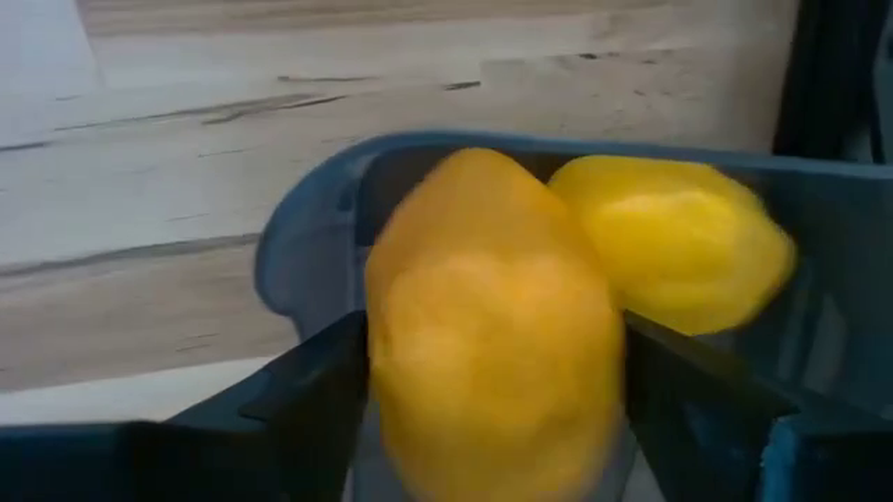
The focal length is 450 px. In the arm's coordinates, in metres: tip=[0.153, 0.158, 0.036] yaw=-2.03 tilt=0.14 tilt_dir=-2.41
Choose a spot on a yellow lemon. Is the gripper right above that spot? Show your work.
Yellow lemon: pixel (487, 335)
Where the gripper would land: (497, 328)
Gap right in the picture ≈ -0.007 m
Gap up in the picture ≈ 0.011 m
Picture right, in the arm's axes = (cos(yaw), sin(yaw)) = (cos(-2.03), sin(-2.03)) = (-0.443, -0.896)
Picture up, in the arm's axes = (-sin(yaw), cos(yaw)) = (0.896, -0.443)
Move = gap right × picture right + gap up × picture up = -0.007 × (-0.443, -0.896) + 0.011 × (0.896, -0.443) = (0.013, 0.001) m
Target = tip + move = (0.153, 0.158) + (0.013, 0.001) = (0.166, 0.159) m
Length of the move = √(0.013² + 0.001²) = 0.013 m
Lined up (within 0.02 m)? 0.013 < 0.02, so yes
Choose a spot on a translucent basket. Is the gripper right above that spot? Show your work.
Translucent basket: pixel (314, 209)
Where the gripper would land: (497, 328)
Gap right in the picture ≈ -0.047 m
Gap up in the picture ≈ 0.017 m
Picture right, in the arm's axes = (cos(yaw), sin(yaw)) = (cos(-2.03), sin(-2.03)) = (-0.443, -0.896)
Picture up, in the arm's axes = (-sin(yaw), cos(yaw)) = (0.896, -0.443)
Move = gap right × picture right + gap up × picture up = -0.047 × (-0.443, -0.896) + 0.017 × (0.896, -0.443) = (0.036, 0.035) m
Target = tip + move = (0.153, 0.158) + (0.036, 0.035) = (0.189, 0.193) m
Length of the move = √(0.036² + 0.035²) = 0.050 m
Lined up (within 0.02 m)? 0.050 ≥ 0.02, so no
